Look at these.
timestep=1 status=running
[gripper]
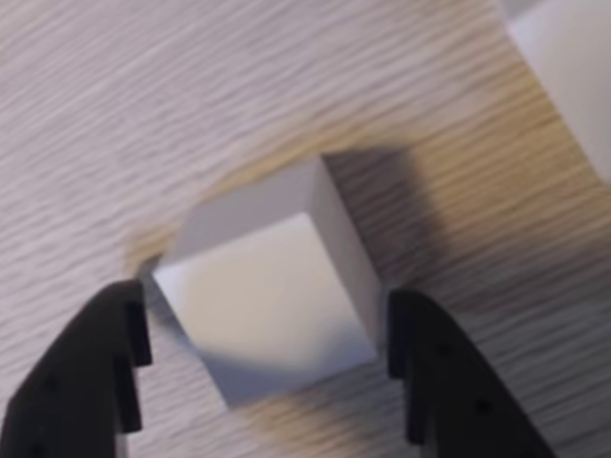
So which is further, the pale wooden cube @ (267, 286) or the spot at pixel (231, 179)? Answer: My answer is the spot at pixel (231, 179).
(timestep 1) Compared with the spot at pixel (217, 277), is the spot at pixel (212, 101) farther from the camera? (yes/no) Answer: Yes.
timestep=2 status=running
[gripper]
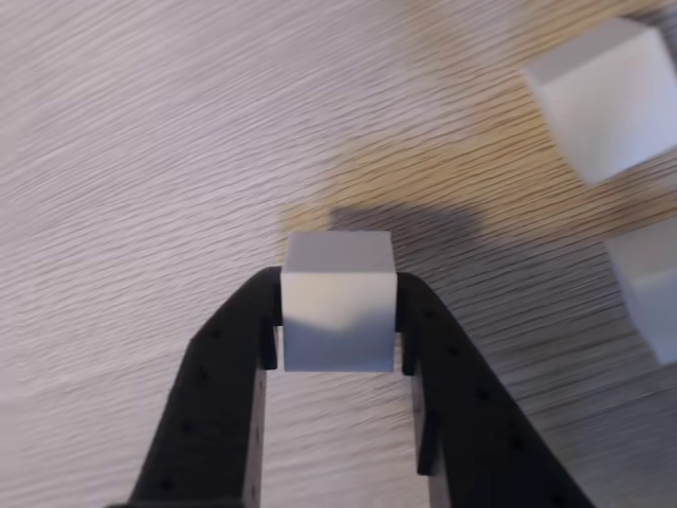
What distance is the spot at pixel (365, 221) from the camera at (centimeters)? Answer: 12.5 cm from the camera.
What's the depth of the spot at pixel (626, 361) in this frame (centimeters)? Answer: About 12.4 cm.
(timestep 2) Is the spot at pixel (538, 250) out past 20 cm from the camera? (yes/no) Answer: No.
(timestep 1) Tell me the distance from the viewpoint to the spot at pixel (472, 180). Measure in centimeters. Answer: Its depth is about 11.6 cm.
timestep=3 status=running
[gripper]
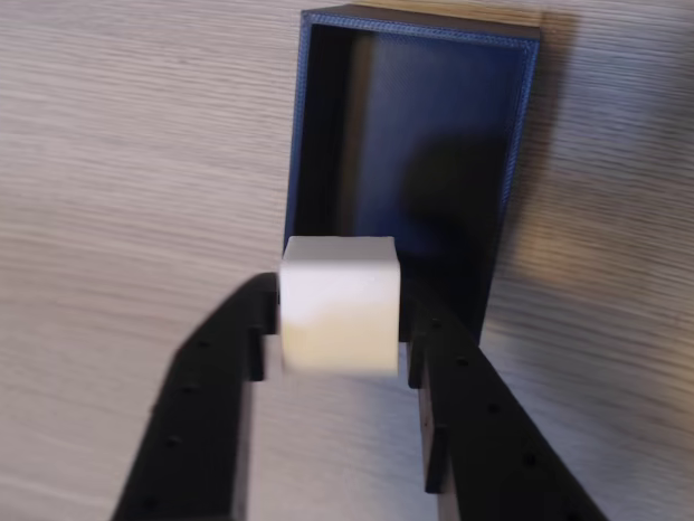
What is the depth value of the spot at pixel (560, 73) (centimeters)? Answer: 12.6 cm from the camera.
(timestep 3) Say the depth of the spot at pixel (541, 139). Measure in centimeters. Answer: I'd say 13.0 cm.
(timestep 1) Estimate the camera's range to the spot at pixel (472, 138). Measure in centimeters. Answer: 11.5 cm from the camera.
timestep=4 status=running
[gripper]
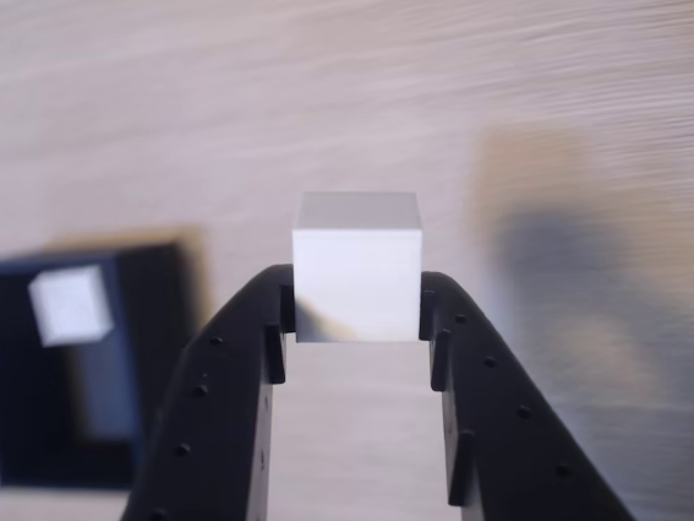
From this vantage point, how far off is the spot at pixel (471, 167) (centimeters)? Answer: I'd estimate 20.9 cm.
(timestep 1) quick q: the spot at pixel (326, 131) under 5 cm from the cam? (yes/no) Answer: No.
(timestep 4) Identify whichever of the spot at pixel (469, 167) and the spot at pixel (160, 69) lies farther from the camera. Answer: Farther: the spot at pixel (160, 69)
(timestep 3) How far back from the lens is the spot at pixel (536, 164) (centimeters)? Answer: Roughly 13.2 cm from the viewpoint.
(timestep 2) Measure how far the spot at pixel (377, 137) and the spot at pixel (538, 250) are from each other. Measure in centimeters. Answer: I'd say 6.5 cm.
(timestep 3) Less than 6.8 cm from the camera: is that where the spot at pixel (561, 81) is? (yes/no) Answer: No.
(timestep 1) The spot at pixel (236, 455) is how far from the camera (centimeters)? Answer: I'd say 13.6 cm.
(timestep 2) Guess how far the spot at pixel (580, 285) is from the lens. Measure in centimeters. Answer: 12.1 cm, roughly.
